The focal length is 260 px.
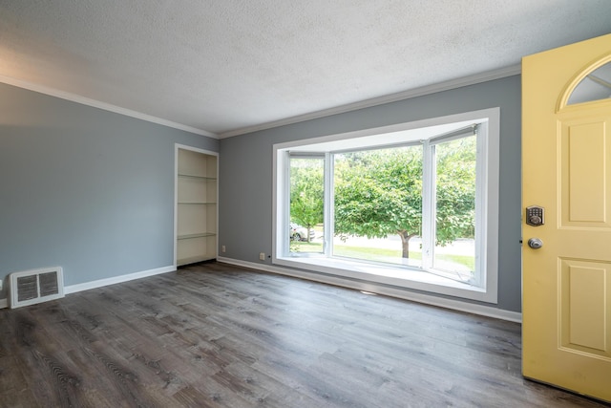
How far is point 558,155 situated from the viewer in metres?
1.62

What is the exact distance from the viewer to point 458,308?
111 inches

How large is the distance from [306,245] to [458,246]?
2.33 m

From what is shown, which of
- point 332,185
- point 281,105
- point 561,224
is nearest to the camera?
point 561,224

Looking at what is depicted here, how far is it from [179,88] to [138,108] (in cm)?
116

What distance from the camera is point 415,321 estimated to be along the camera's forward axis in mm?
2545

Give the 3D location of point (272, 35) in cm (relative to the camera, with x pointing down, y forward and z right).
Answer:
(-136, 207, -27)

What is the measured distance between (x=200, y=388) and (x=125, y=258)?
303 centimetres

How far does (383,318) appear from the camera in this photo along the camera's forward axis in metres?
2.60

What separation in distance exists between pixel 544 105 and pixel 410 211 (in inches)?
83.4

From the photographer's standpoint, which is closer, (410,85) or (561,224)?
(561,224)

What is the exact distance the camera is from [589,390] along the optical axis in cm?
152

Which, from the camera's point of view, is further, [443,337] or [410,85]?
[410,85]

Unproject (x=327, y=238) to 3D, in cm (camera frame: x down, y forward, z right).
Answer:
(59, 439, 39)

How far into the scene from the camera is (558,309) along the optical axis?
1.62 meters

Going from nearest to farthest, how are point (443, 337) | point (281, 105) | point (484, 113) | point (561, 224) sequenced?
point (561, 224) < point (443, 337) < point (484, 113) < point (281, 105)

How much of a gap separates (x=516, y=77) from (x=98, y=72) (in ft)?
13.9

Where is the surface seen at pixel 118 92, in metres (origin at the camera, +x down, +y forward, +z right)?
(-1.39, 3.17, -2.32)

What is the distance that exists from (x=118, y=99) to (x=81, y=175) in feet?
3.66

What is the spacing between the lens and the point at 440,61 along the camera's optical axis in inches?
95.7

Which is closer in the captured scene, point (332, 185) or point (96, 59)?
point (96, 59)

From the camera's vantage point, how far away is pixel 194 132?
471cm

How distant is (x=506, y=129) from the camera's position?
2553mm
